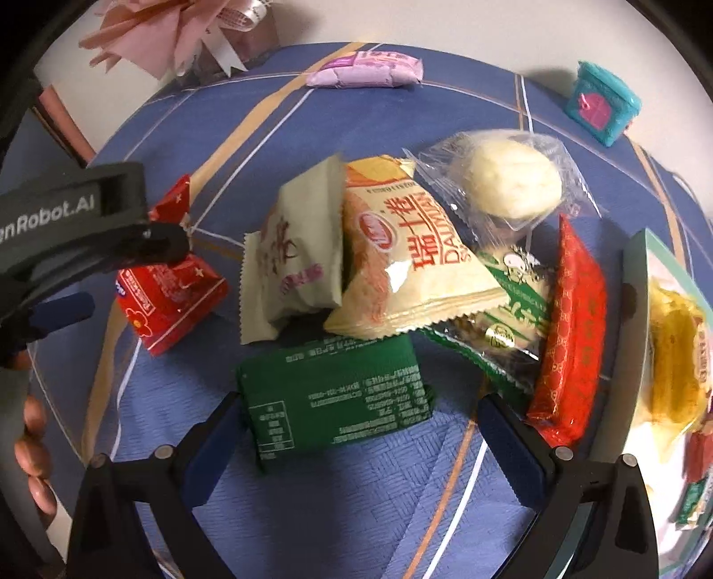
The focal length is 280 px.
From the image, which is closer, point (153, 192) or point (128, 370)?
point (128, 370)

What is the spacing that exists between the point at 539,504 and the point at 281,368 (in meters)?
0.10

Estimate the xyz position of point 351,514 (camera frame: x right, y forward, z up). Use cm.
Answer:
(-0.4, 10.1, -9.1)

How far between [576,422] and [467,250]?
3.73 inches

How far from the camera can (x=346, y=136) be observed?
17.0cm

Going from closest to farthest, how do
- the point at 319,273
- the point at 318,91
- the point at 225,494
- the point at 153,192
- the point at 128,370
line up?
the point at 319,273 → the point at 225,494 → the point at 128,370 → the point at 153,192 → the point at 318,91

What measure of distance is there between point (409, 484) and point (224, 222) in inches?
7.06

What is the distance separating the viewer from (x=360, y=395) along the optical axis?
9.3 centimetres

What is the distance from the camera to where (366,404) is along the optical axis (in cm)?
9.2

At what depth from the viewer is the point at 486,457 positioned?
0.343ft

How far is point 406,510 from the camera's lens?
0.328 feet

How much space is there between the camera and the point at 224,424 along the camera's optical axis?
0.08 metres

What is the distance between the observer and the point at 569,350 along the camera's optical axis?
0.09 meters

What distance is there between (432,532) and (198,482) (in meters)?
0.10

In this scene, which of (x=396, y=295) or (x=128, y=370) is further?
(x=128, y=370)

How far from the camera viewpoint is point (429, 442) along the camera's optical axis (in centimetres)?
11.0

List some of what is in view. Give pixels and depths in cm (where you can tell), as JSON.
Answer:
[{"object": "orange-and-cream packet", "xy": [401, 250], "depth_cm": 8.7}, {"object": "purple packet", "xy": [366, 69]}, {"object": "teal box", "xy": [602, 103]}, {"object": "long red packet", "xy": [575, 330], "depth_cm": 9.5}, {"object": "wrapped bun", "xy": [513, 178], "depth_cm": 10.4}, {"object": "green packet", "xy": [334, 397], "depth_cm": 9.4}]

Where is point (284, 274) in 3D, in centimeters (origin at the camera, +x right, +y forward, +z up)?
(-2.6, 9.1, 1.3)
